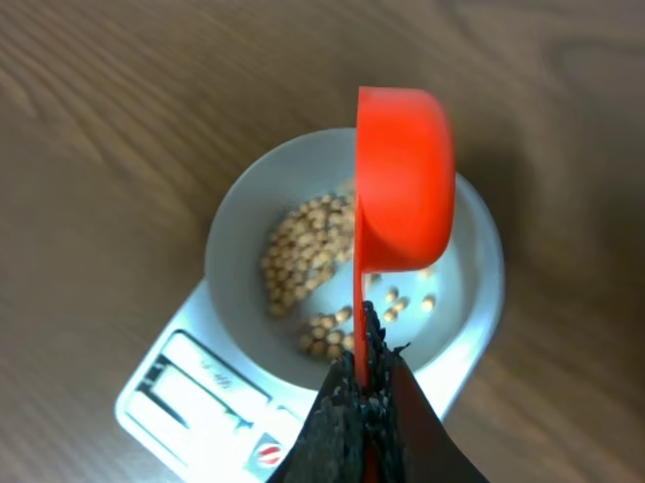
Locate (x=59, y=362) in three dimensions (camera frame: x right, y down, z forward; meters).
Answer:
(-0.161, 0.075, 0.280)

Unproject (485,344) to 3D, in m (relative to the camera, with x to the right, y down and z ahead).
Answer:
(0.093, 0.058, 0.241)

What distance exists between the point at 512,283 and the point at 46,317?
292 millimetres

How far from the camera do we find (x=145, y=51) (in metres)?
0.342

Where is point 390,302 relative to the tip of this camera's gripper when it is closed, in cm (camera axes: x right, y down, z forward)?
(2.8, -0.3, 12.6)

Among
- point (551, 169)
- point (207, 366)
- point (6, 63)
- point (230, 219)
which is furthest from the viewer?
point (6, 63)

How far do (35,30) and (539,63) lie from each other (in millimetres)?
389

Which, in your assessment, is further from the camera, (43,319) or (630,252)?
(43,319)

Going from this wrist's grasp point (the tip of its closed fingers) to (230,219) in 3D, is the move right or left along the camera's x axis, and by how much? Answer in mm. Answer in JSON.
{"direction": "left", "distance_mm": 50}

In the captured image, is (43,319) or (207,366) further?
(43,319)

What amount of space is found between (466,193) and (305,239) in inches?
3.58

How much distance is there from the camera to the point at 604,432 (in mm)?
225

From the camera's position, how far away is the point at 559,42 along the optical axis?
0.297 metres

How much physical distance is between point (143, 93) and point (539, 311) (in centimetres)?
31.2

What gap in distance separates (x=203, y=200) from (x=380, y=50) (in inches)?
6.56

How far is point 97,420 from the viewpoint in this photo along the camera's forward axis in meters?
0.266

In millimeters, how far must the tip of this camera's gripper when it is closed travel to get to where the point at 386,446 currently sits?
32

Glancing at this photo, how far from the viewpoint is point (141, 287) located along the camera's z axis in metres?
0.286

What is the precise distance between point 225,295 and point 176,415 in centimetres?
9.2

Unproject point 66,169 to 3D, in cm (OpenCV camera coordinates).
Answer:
(-17.9, -5.1, 31.9)

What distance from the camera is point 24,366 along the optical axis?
0.926 ft

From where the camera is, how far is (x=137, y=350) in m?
0.275

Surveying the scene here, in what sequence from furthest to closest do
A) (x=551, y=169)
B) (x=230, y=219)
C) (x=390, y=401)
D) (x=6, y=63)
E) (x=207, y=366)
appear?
(x=6, y=63) > (x=551, y=169) > (x=207, y=366) > (x=230, y=219) > (x=390, y=401)

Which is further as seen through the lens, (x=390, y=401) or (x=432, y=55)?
(x=432, y=55)

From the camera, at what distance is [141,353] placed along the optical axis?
27.4 cm

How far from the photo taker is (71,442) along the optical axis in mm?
265

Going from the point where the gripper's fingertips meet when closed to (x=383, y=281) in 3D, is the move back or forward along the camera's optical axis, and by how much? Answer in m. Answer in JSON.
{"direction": "forward", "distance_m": 0.128}
